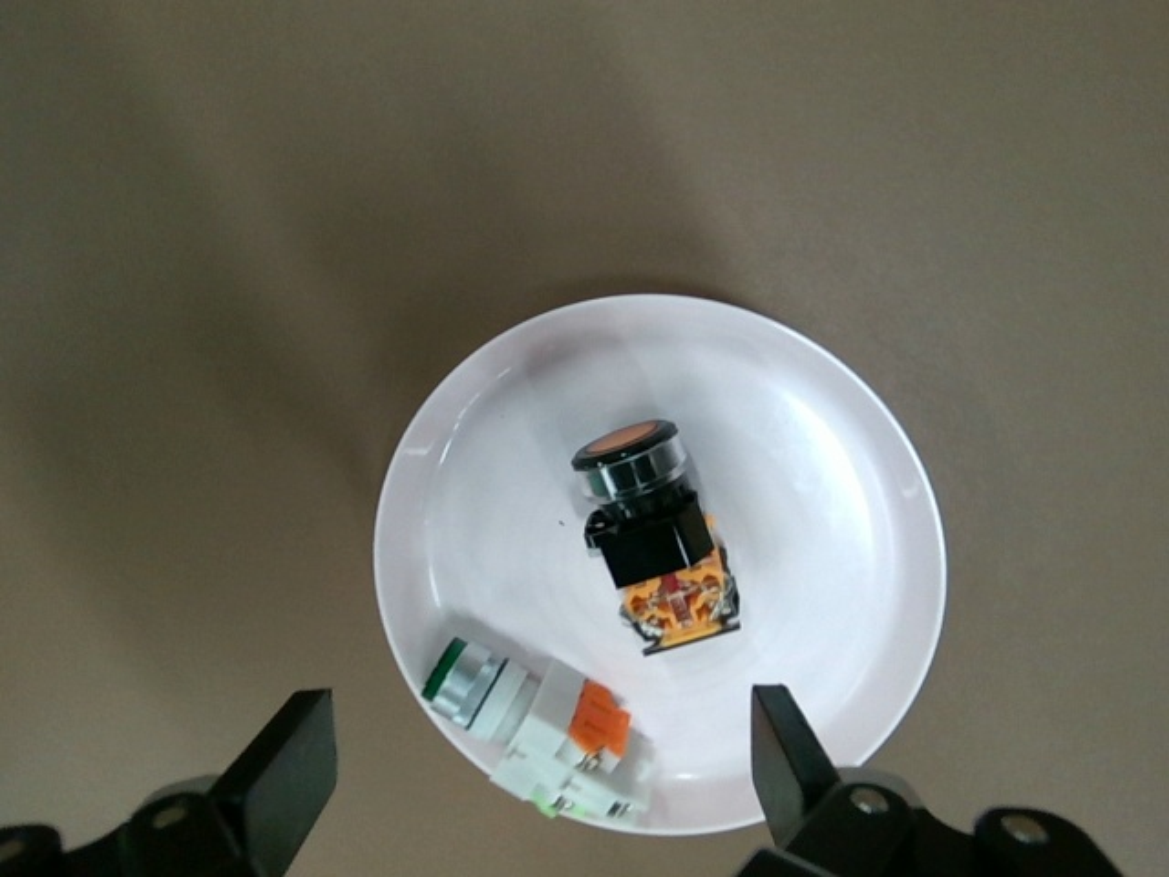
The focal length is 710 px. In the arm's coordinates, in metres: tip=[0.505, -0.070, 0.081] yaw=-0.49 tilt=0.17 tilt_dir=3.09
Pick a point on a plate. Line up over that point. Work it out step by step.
Plate: pixel (822, 459)
Spot straight below the gripper: (592, 567)
Error right in the picture ≈ 0.075 m
Error up in the picture ≈ 0.040 m
Picture right, in the arm's axes = (cos(yaw), sin(yaw)) = (cos(-0.49), sin(-0.49)) = (0.882, -0.471)
Picture up, in the arm's axes = (-sin(yaw), cos(yaw)) = (0.471, 0.882)
Move = error right × picture right + error up × picture up = 0.075 × (0.882, -0.471) + 0.040 × (0.471, 0.882) = (0.085, 0.000) m
Goal = tip + move = (0.505, -0.070) + (0.085, 0.000) = (0.590, -0.070) m
Distance to move = √(0.085² + 0.000²) = 0.085 m
Already lined up (within 0.02 m)? 0.085 ≥ 0.02, so no
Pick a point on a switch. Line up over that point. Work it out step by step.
Switch: pixel (649, 530)
Spot straight below the gripper: (592, 567)
Error right in the picture ≈ 0.022 m
Error up in the picture ≈ 0.023 m
Picture right, in the arm's axes = (cos(yaw), sin(yaw)) = (cos(-0.49), sin(-0.49)) = (0.882, -0.471)
Picture up, in the arm's axes = (-sin(yaw), cos(yaw)) = (0.471, 0.882)
Move = error right × picture right + error up × picture up = 0.022 × (0.882, -0.471) + 0.023 × (0.471, 0.882) = (0.030, 0.010) m
Goal = tip + move = (0.505, -0.070) + (0.030, 0.010) = (0.535, -0.060) m
Distance to move = √(0.030² + 0.010²) = 0.032 m
Already lined up (within 0.02 m)? 0.032 ≥ 0.02, so no
